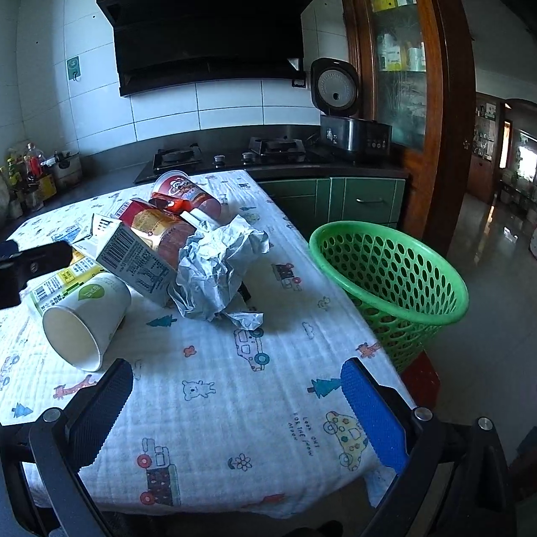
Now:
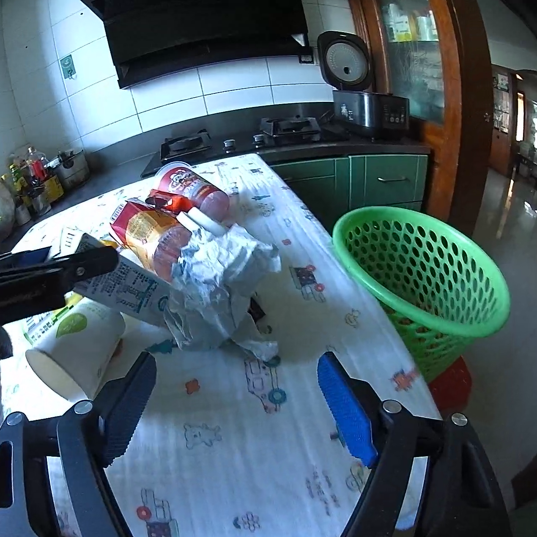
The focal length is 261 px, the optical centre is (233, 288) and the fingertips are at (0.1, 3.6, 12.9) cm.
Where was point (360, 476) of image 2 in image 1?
[335, 422]
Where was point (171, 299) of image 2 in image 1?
[178, 276]
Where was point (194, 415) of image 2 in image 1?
[191, 373]
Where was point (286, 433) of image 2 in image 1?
[271, 387]
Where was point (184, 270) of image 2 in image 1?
[191, 252]
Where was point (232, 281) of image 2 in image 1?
[231, 259]
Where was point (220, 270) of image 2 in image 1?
[223, 249]
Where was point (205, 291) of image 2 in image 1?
[209, 267]
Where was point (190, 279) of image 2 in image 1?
[196, 258]
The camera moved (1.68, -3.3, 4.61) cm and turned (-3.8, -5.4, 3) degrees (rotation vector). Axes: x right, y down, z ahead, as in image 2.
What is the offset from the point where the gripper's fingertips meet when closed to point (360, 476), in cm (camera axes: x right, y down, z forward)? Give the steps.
Same point in image 1: (335, 422)
Lens distortion: too large to triangulate
Depth by eye ≈ 11.7 cm
Right of the camera ≈ 7.9 cm
Down from the camera ≈ 11.8 cm
Offset = (right, down, depth) - fingertips = (7.9, 11.8, 11.7) - (0.1, 3.6, 12.9) = (7.8, 8.2, -1.2) cm
If I closed now, would that point be between the fingertips? no
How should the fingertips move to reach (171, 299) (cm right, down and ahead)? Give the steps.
Same point in image 1: (178, 276)
Lens distortion: small
With the camera's turn undone = (178, 276) rotated by (3.8, 5.4, -3) degrees = (202, 261)
Shift in y = 261 - 299 = -38 px
Pixels from centre = 261 - 288 = -27 px
Depth = (focal length · move down - pixels from centre · move ahead) / shift = (261 · (-3.3) - (-27) · 4.61) / (-38) = (-861.3 - (-124.47)) / (-38) = -736.83 / (-38) = 19.4 cm
Right of the camera ≈ -4.8 cm
Down from the camera ≈ 0.9 cm
Offset = (right, down, depth) - fingertips = (-4.8, 0.9, 19.4) - (0.1, 3.6, 12.9) = (-4.9, -2.7, 6.5) cm
If I closed now, would that point be between the fingertips? no
